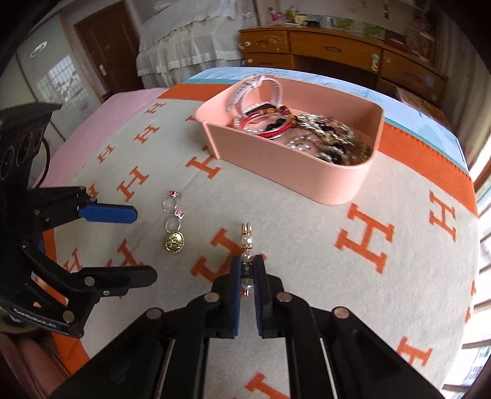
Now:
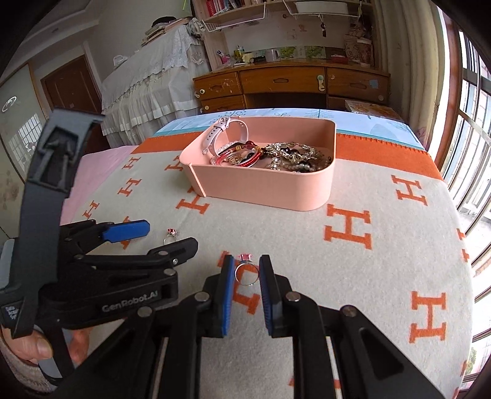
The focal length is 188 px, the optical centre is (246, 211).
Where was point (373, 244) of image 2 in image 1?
[386, 269]
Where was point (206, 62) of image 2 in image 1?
[255, 16]
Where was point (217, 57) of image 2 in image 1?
[268, 13]
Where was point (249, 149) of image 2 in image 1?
[281, 114]
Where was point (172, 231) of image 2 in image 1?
[174, 193]
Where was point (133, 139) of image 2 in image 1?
[169, 82]
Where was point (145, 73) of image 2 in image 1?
[188, 19]
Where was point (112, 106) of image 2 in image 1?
[150, 48]
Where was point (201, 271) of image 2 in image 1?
[192, 244]
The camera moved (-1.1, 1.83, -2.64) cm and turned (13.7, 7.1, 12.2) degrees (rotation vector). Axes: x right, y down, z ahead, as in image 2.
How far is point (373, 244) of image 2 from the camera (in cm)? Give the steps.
Same point in image 1: (386, 269)
Lens distortion: too large to triangulate
Estimated depth ≈ 13.6 cm
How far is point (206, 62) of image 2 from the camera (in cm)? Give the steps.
Same point in image 1: (255, 16)
Lens distortion: too large to triangulate
Estimated depth ≈ 109.0 cm
